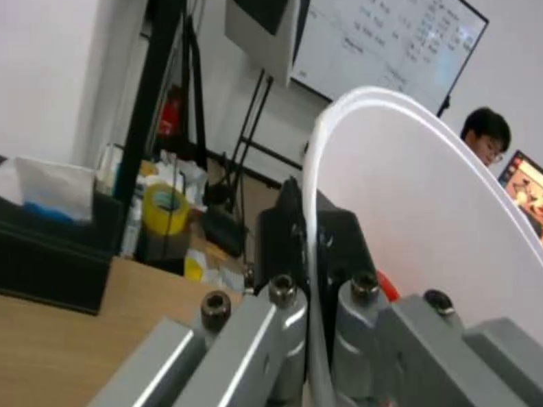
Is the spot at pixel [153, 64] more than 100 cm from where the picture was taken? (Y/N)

N.

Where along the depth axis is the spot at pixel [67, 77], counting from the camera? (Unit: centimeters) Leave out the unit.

49.4

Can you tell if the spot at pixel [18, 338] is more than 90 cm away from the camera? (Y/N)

N.

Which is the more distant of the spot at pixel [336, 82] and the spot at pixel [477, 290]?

spot at pixel [336, 82]

